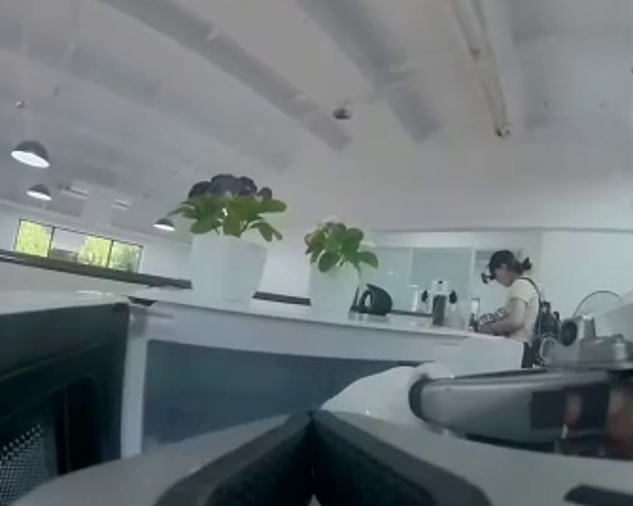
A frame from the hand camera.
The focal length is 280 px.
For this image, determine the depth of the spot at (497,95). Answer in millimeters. 2514
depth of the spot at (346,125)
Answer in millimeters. 3928
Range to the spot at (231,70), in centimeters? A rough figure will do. 307
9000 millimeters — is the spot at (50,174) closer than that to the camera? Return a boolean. True
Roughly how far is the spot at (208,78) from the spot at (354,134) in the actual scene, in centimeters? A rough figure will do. 219
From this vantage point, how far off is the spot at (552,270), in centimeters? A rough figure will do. 270
